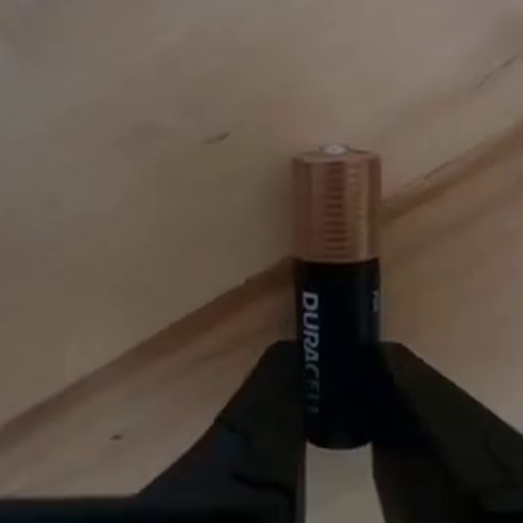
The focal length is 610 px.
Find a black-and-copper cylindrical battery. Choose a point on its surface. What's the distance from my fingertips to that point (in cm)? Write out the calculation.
Where the fingertips would meet: at (334, 372), depth ≈ 11.0 cm
Black-and-copper cylindrical battery: at (338, 173), depth ≈ 9.1 cm
Forward = object depth − fingertip depth = 9.1 − 11.0 = -1.9 cm
Right of the fingertips ≈ -0.1 cm
Down from the fingertips ≈ -3.3 cm
Total distance = √(forward² + right² + down²) = √((-1.9)² + (-0.1)² + (-3.3)²) = 3.8 cm
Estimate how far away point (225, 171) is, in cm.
9.8
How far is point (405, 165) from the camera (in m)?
0.101
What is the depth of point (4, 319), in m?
0.100
